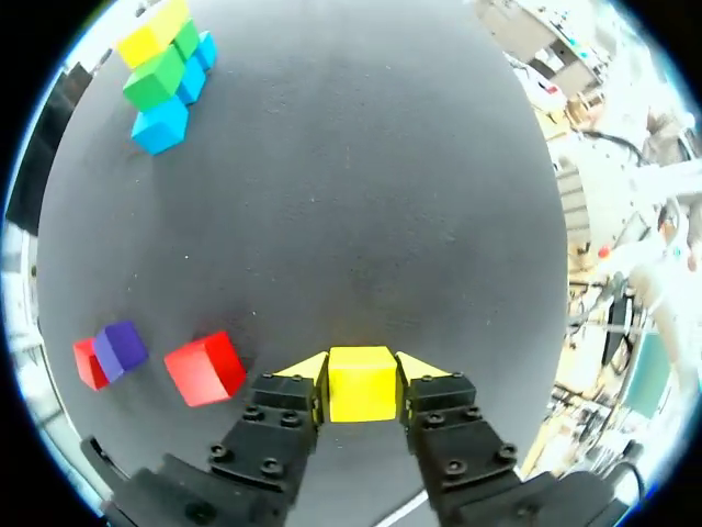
the spot at (262, 400) distance from viewpoint (centimetres) = 6.5
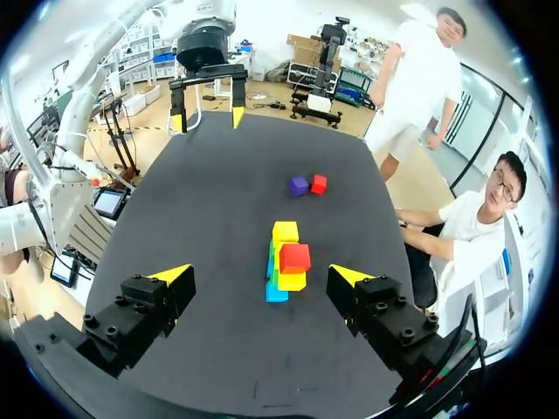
the spot at (283, 196) distance from viewpoint (centimetres) = 40.6
